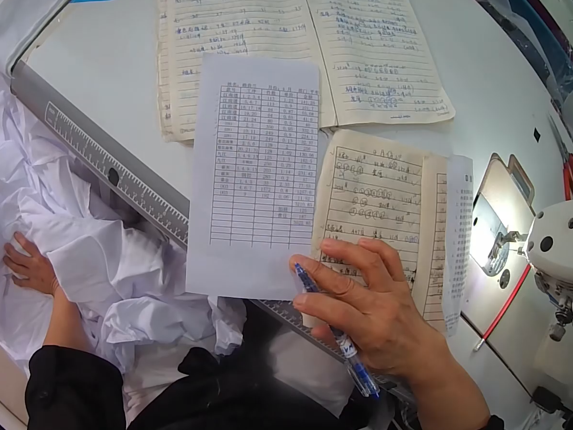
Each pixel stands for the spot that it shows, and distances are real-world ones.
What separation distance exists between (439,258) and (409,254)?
34 millimetres

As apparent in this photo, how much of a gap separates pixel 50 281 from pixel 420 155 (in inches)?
22.12

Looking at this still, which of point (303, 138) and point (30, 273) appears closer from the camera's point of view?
point (303, 138)

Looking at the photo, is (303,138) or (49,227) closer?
(303,138)

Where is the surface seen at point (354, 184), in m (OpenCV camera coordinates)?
(0.060, -0.026, 0.254)

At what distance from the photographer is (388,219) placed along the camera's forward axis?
261 millimetres

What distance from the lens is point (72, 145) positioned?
0.224 meters

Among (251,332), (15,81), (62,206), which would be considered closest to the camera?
(15,81)

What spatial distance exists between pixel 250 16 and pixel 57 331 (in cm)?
43.6

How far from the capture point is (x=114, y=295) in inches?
13.85

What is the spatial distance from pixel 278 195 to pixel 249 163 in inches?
1.39

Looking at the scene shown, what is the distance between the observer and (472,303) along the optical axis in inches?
11.16

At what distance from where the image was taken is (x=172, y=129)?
0.224 metres

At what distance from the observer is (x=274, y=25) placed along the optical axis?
0.239 meters

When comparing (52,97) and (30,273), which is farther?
(30,273)

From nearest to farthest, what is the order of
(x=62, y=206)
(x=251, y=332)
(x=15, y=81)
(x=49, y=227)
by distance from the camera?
(x=15, y=81), (x=49, y=227), (x=62, y=206), (x=251, y=332)

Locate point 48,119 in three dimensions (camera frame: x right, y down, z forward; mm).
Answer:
(-234, -96, 216)

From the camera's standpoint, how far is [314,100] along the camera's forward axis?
9.60 inches

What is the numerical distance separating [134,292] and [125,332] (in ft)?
0.258

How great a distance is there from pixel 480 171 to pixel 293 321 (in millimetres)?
261

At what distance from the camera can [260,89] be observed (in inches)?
9.25

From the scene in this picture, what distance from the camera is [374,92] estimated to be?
0.833 ft

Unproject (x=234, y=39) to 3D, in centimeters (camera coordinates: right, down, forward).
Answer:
(-4.1, -15.8, 23.1)
